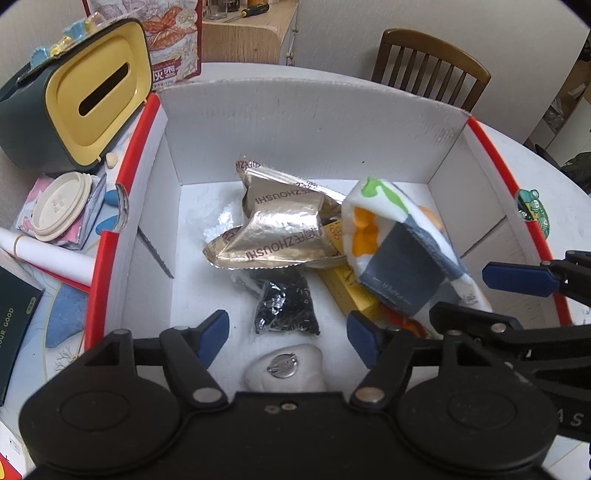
[request] Tell me the distance between the surface at 308,155 and the surface at 366,192. Use centimeters. Return JSON.
[reply] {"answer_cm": 11.8}
[request] Could you figure out which of the surface at 244,178 and the surface at 308,155 is farther away? Return JSON.
[reply] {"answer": "surface at 308,155"}
[request] Which of these two is further from the camera: the surface at 317,15, the surface at 380,212? Return JSON.
[reply] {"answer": "surface at 317,15"}
[request] What is the true 3D distance from the surface at 392,170 to the surface at 244,178 in centimeters? Return JSON.
[reply] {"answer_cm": 15.6}
[request] How far would I have to move to get from the surface at 380,212 to the surface at 317,15 in a straight line in centimeters? Return JSON.
[reply] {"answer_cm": 100.2}
